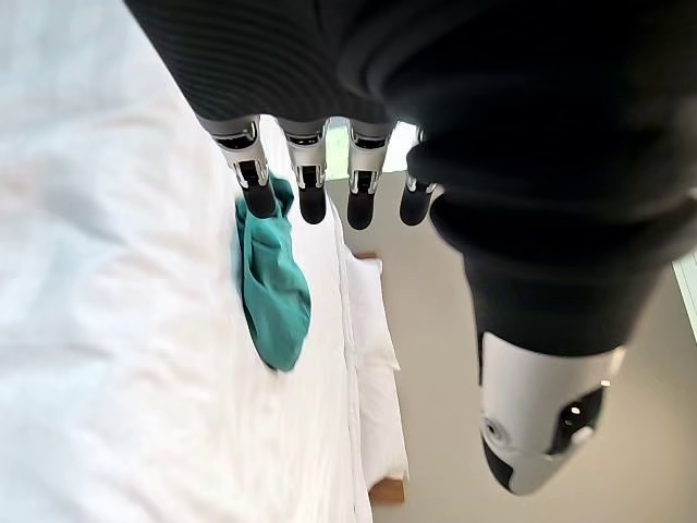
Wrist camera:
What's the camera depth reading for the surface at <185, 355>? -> 28.2 centimeters
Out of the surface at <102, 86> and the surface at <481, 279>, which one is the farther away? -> the surface at <102, 86>
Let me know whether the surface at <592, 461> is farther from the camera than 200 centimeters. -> no
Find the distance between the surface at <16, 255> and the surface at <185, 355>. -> 12.8 centimeters
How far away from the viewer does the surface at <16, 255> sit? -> 22.3 centimeters
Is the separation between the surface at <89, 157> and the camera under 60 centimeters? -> yes
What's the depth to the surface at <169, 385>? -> 26.2 centimeters
